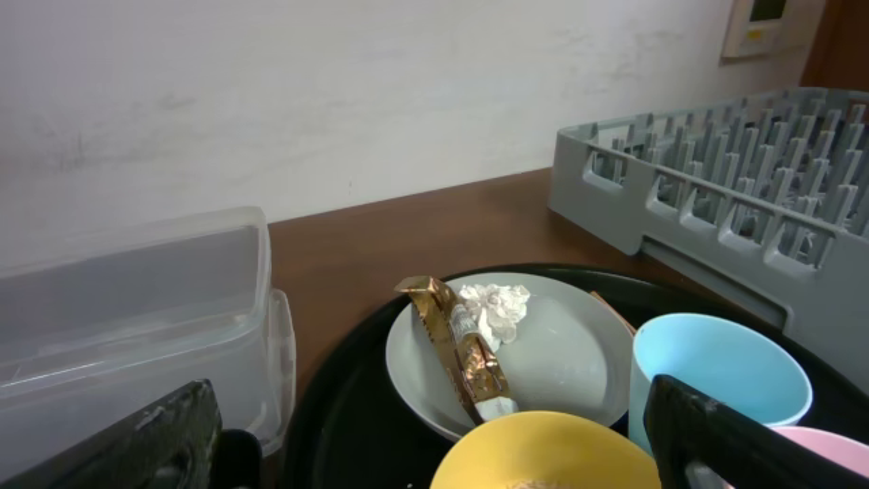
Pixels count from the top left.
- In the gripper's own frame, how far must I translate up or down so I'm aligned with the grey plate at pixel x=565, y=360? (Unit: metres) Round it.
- down: 0.16 m
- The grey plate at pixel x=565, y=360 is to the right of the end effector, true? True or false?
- true
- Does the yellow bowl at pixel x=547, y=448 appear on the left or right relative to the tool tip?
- right
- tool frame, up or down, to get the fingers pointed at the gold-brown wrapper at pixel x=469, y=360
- down
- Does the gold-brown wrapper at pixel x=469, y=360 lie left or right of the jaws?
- right
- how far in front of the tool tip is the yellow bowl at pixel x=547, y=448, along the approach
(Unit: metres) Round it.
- ~0.09 m
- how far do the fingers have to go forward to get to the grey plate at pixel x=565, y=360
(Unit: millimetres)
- ~197 mm
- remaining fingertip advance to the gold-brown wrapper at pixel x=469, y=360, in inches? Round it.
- ~7 in
